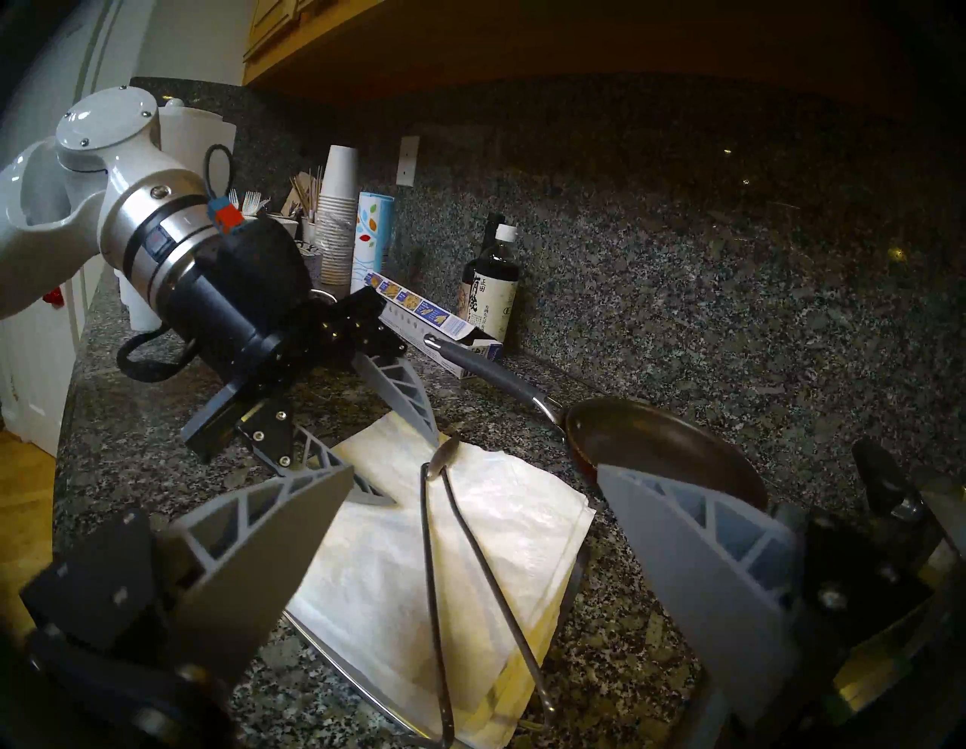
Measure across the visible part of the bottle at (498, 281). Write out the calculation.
Physical size ~ 6.6 cm
Opposite edges: (474, 276), (517, 286)
Apparent size = sqrt((517 - 474)**2 + (286 - 276)**2) = 44 px
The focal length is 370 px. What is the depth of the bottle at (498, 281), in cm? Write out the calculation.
Depth = focal length * physical size / apparent size = 370 * 6.6 / 44 = 55.5 cm
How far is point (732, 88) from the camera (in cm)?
36.0
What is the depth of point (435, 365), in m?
0.530
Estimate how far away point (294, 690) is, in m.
0.146
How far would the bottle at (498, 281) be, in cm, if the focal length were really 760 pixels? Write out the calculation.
Depth = focal length * physical size / apparent size = 760 * 6.6 / 44 = 114.0 cm
